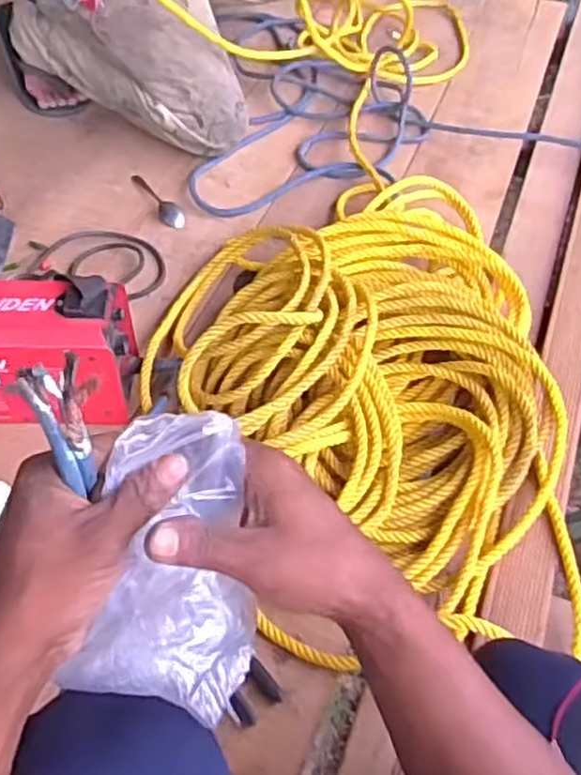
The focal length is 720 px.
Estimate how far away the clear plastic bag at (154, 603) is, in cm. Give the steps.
Endpoints: (212, 411), (146, 696)
True span ≈ 15.8 cm
Span in the image = √((212 - 146)² + (696 - 411)²) = 293 px
Distance from the camera = focal length · true span / span in the image = 720 · 15.8 / 293 = 38.8 cm
